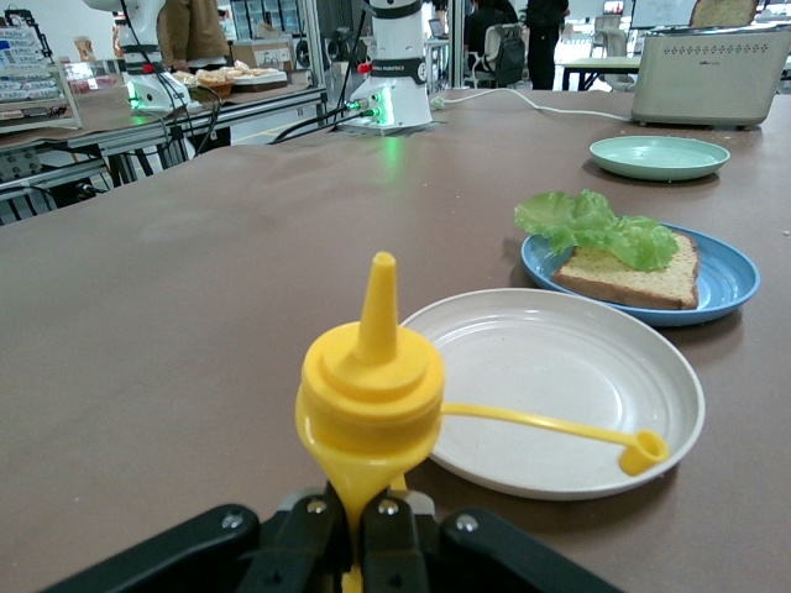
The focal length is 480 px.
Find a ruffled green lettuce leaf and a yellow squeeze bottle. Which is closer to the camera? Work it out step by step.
Ruffled green lettuce leaf: pixel (583, 221), depth ≈ 47.5 cm
Yellow squeeze bottle: pixel (368, 395), depth ≈ 12.6 cm
Compare the depths: 12.6 < 47.5
Closer: yellow squeeze bottle
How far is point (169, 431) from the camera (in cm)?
30.8
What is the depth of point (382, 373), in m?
0.128
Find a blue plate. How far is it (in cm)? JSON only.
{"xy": [729, 278], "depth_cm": 42.5}
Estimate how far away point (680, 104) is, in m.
0.999
